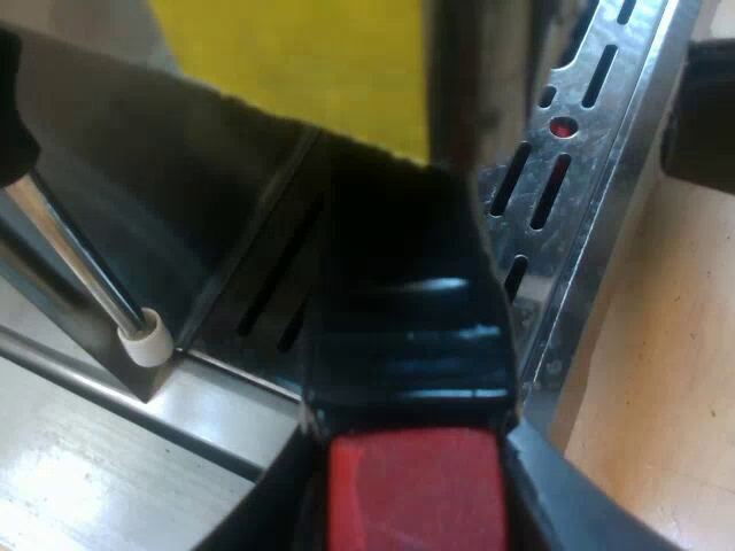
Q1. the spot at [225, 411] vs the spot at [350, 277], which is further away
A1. The spot at [225, 411]

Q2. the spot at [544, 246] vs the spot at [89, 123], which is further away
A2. The spot at [544, 246]

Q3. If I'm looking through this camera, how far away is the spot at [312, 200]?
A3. 263 mm

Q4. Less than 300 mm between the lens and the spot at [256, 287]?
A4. Yes

